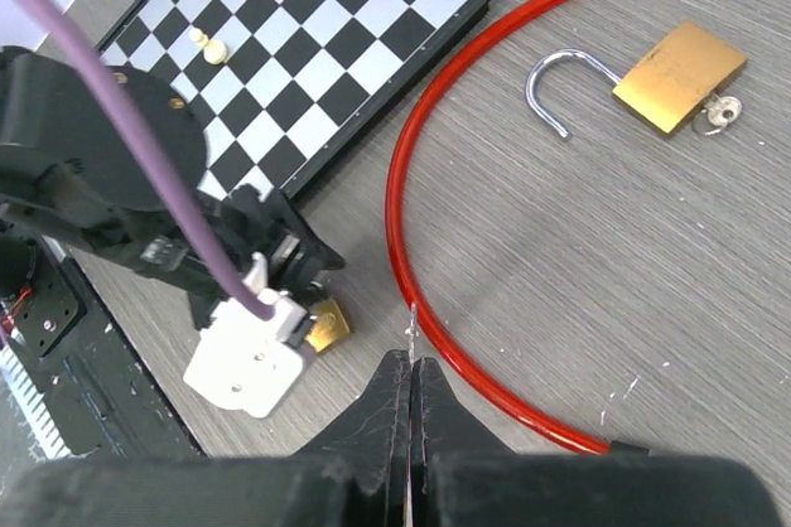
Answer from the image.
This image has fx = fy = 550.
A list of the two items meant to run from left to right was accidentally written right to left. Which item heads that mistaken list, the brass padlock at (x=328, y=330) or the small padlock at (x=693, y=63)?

the small padlock

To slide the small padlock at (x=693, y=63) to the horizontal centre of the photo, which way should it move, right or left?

left

